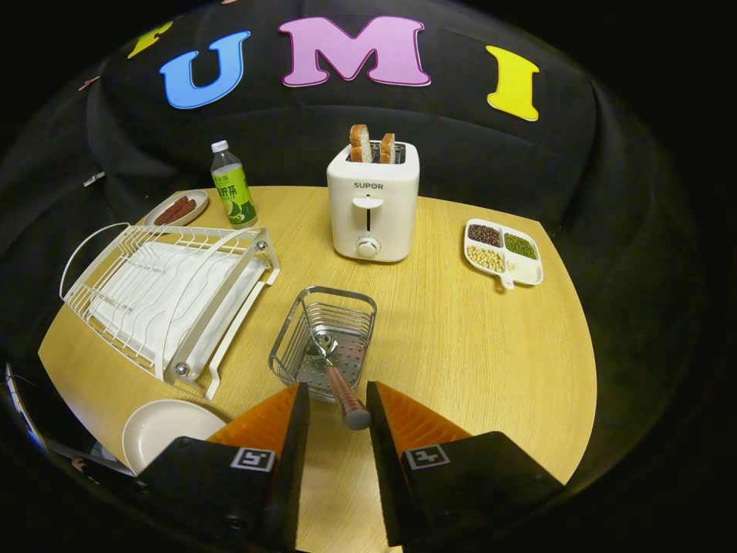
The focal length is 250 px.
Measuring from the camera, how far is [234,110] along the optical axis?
46.3cm

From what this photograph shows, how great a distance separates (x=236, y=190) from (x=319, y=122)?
12.37 inches

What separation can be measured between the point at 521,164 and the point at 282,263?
69.2 centimetres

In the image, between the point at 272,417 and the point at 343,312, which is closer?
the point at 272,417

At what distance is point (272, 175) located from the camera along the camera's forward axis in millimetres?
646

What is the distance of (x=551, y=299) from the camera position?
343mm

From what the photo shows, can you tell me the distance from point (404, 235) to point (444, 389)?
24.4 cm

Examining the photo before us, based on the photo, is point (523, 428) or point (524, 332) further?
point (524, 332)

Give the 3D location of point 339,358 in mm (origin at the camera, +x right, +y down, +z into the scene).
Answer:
(-32, 109, 278)

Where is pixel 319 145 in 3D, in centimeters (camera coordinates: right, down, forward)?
(-11.6, -39.6, 56.7)

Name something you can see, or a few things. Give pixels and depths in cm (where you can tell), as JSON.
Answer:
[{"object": "round pale wooden table", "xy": [456, 346], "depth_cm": 29.0}, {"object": "green-labelled plastic bottle", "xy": [232, 184], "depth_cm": 38.6}, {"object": "white wire dish rack", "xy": [164, 288]}, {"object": "round white plate", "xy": [164, 434], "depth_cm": 16.4}, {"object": "square silver wire basket", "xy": [351, 349]}, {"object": "white toaster", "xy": [374, 202], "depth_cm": 30.6}]

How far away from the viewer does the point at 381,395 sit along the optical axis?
12.2 centimetres

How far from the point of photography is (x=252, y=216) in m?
0.472

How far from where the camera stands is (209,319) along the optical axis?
23.1 cm

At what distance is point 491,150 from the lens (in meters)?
0.530

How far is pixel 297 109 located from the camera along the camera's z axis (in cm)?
47.9

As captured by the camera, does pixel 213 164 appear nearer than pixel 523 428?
No

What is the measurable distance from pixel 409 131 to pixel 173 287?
648mm
